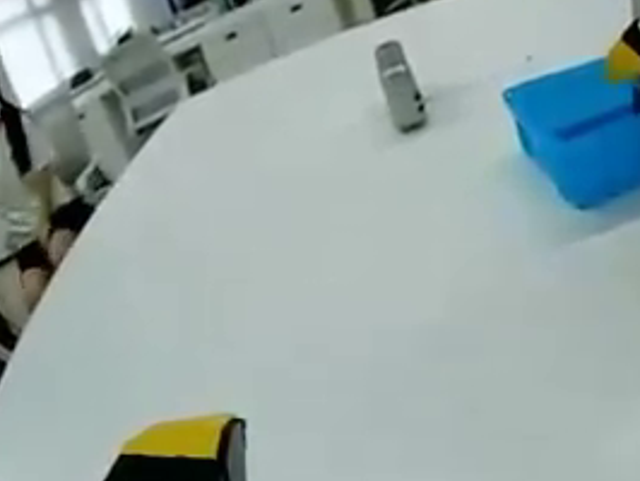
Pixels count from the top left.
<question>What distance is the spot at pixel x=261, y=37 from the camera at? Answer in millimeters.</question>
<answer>2632 mm</answer>
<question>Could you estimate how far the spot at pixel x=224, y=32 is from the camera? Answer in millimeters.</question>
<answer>2637 mm</answer>
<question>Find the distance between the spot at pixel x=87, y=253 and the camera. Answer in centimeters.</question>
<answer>63.9 cm</answer>
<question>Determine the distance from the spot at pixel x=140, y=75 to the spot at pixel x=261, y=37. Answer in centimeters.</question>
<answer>78.5 cm</answer>
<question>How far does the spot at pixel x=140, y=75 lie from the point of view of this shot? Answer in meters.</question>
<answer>2.794 m</answer>
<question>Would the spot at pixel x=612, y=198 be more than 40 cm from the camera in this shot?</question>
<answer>no</answer>
